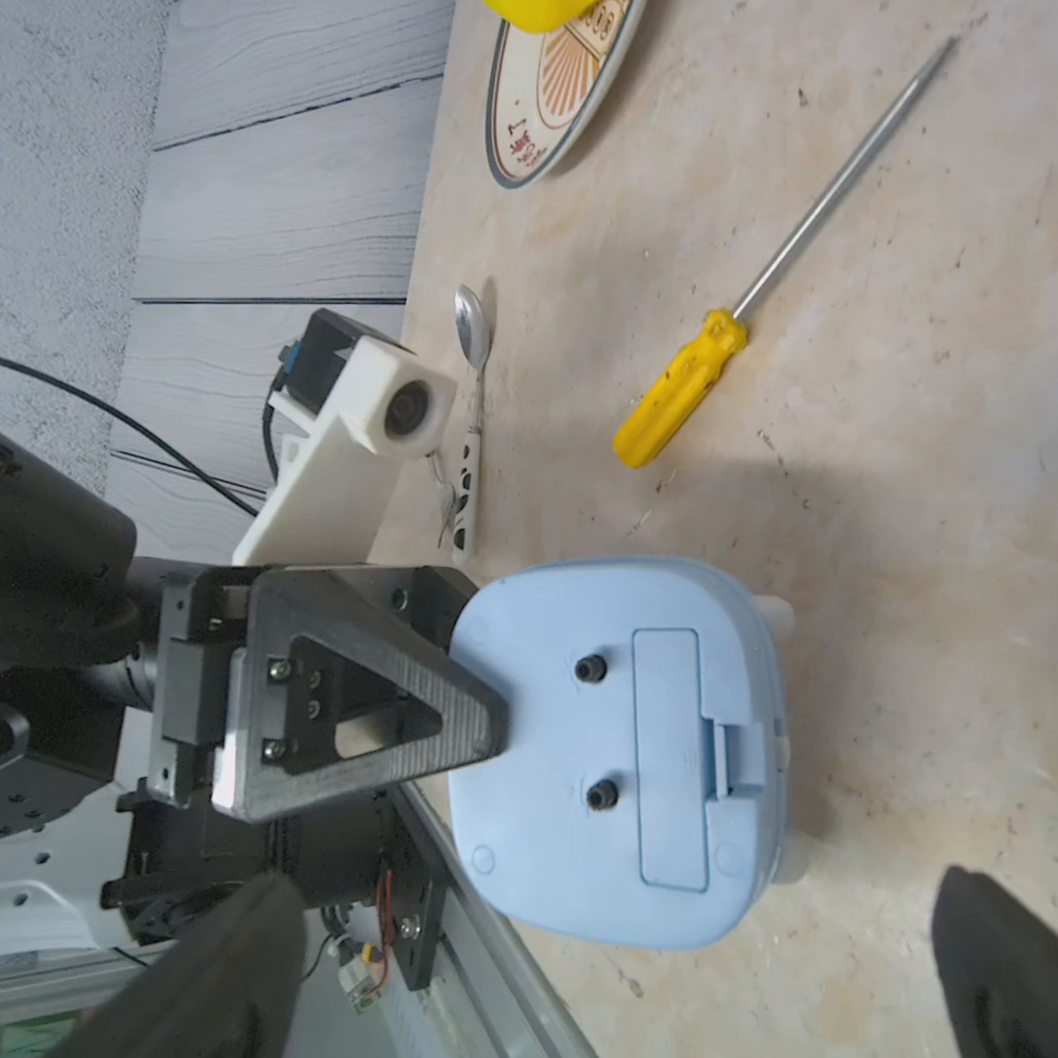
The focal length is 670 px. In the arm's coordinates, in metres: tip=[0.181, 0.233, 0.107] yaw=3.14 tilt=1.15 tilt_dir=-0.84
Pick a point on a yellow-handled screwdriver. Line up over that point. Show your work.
Yellow-handled screwdriver: pixel (689, 377)
Where the gripper would land: (994, 826)
Offset right in the picture ≈ -0.084 m
Offset up in the picture ≈ 0.131 m
Picture right, in the arm's axes = (cos(yaw), sin(yaw)) = (cos(3.14), sin(3.14)) = (-1.000, 0.002)
Picture up, in the arm's axes = (-sin(yaw), cos(yaw)) = (-0.002, -1.000)
Move = offset right * picture right + offset up * picture up = -0.084 * (-1.000, 0.002) + 0.131 * (-0.002, -1.000) = (0.084, -0.131) m
New position = tip + move = (0.181, 0.233) + (0.084, -0.131) = (0.265, 0.102) m
Distance to move = sqrt(0.084^2 + (-0.131)^2) = 0.156 m
Lined up to begin with (within 0.02 m)? 0.156 >= 0.02, so no
